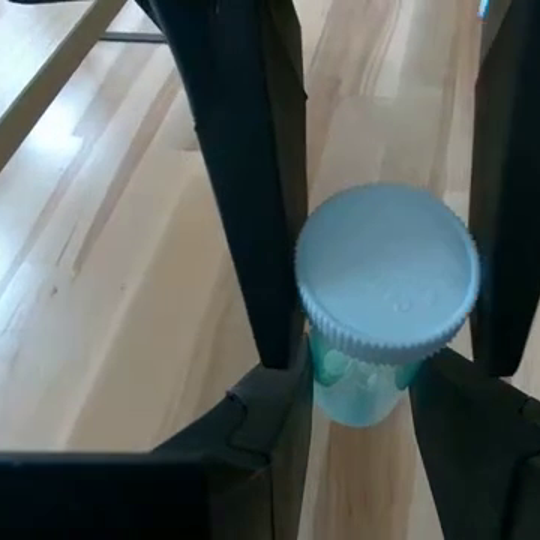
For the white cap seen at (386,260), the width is 0.026 meters.
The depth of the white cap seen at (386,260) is 0.069 meters.
